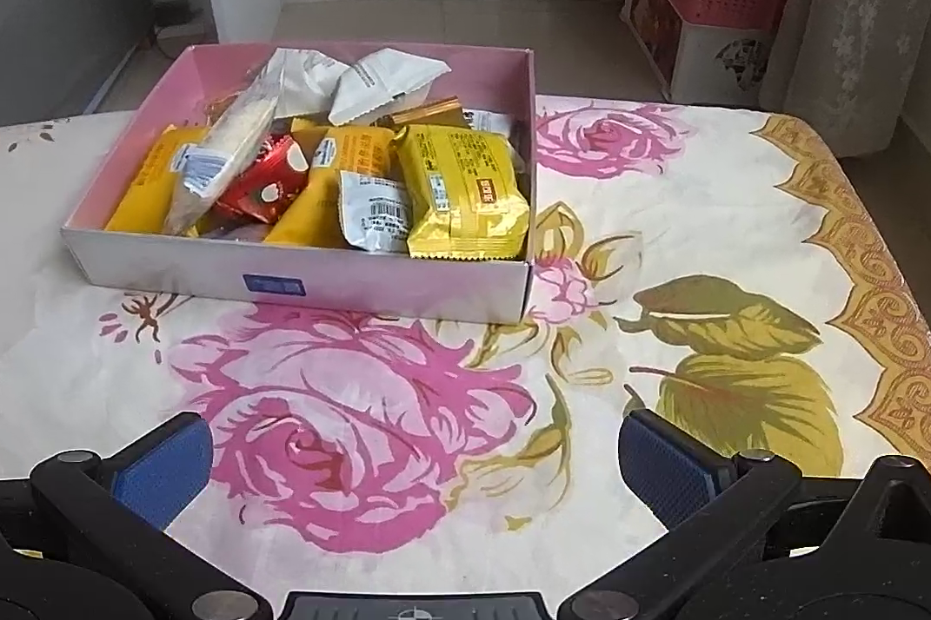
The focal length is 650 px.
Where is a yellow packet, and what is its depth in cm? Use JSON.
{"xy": [471, 212], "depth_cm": 28.8}
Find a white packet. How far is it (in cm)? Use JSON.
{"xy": [375, 212], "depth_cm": 30.0}
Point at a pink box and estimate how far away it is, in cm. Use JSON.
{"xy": [486, 78], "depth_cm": 43.4}
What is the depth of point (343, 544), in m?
0.251
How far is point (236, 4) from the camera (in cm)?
90.5
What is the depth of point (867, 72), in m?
0.713
